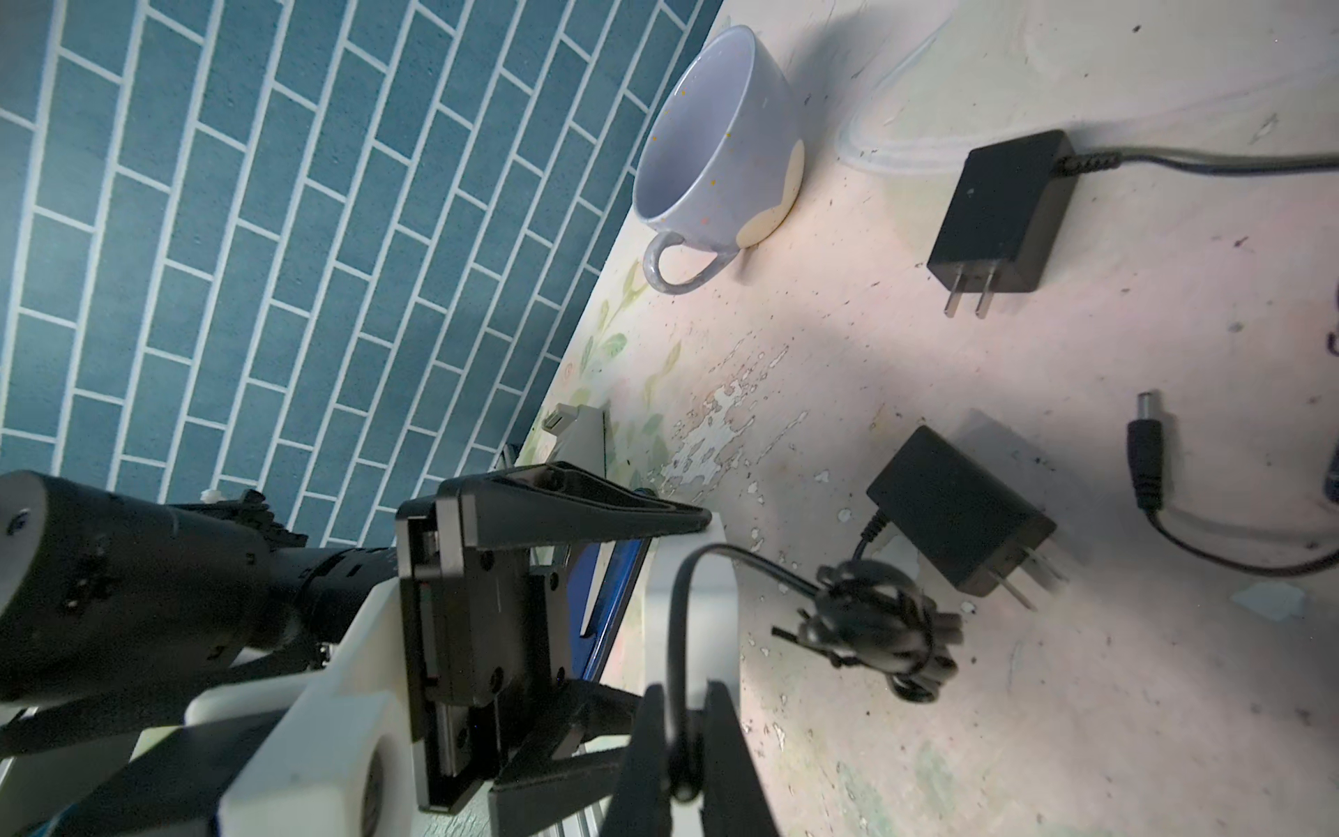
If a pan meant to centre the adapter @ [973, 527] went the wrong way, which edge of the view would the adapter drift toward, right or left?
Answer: right
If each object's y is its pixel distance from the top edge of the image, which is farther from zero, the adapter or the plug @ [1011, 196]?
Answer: the adapter
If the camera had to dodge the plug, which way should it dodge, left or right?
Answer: left
